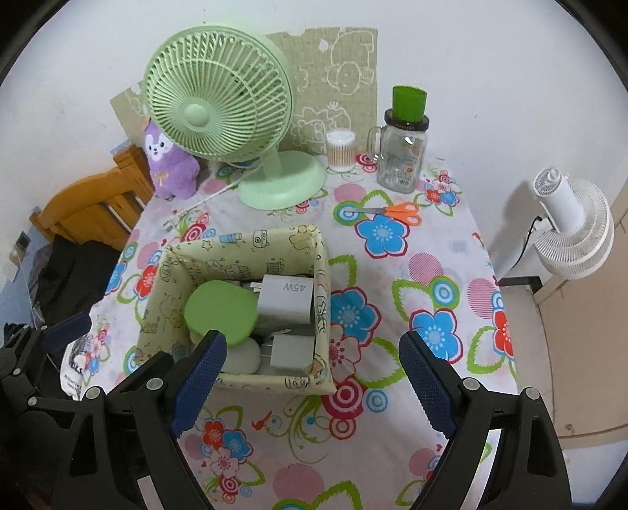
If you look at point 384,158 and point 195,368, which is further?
point 384,158

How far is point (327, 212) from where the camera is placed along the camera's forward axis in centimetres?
39.3

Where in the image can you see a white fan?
(569,235)

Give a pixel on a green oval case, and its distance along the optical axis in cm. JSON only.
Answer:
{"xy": [219, 310], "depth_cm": 25.5}

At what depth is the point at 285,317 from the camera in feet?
0.80

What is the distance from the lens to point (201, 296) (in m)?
0.27

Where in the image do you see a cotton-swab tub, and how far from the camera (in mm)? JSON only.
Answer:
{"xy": [340, 150], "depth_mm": 404}

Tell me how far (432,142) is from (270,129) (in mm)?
384

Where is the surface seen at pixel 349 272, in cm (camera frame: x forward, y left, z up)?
(32.7, -5.1, -0.6)

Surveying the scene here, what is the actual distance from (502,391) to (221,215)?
0.53m

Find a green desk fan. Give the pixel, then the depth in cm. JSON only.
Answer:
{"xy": [219, 109], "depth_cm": 21.2}

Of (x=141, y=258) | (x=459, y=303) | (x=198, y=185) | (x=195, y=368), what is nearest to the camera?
(x=195, y=368)

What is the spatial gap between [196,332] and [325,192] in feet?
1.03

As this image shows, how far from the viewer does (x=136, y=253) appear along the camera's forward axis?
407mm

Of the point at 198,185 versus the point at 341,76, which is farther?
the point at 198,185

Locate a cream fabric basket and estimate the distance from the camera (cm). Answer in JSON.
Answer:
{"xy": [320, 274], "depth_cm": 21.6}

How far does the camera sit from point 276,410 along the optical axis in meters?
0.24

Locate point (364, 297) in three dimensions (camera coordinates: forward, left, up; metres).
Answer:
(0.305, -0.068, -0.037)

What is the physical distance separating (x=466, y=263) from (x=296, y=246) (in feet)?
0.83

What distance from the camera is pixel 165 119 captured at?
23.5cm

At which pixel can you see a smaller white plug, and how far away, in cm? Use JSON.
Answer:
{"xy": [288, 346], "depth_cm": 24.9}

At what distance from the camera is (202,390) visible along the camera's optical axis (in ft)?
0.27

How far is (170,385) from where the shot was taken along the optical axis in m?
0.07
